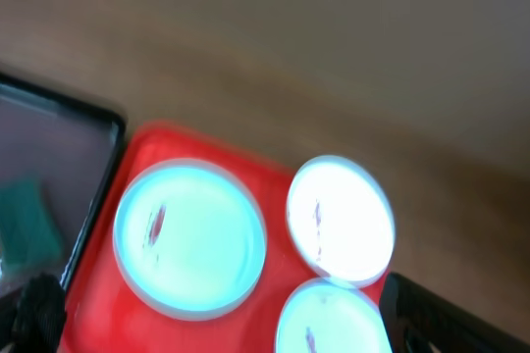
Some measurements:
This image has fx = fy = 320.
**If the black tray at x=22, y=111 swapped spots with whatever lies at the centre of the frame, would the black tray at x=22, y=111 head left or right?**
Right

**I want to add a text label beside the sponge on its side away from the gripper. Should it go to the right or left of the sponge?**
Left

